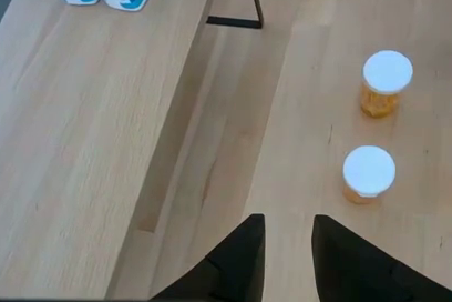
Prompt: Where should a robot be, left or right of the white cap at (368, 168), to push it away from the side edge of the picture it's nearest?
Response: Right

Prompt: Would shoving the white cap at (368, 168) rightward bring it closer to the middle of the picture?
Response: No

